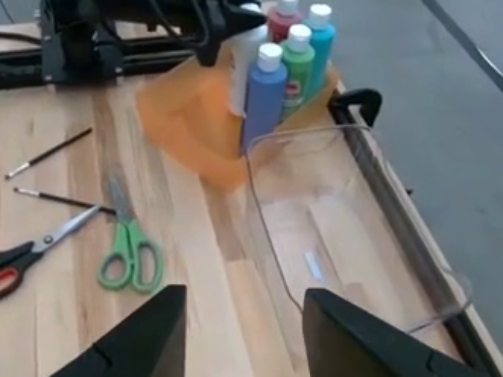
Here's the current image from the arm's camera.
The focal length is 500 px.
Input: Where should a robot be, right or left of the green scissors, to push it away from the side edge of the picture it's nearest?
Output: Left.
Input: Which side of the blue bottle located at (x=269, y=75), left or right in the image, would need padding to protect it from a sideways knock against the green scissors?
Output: Left.
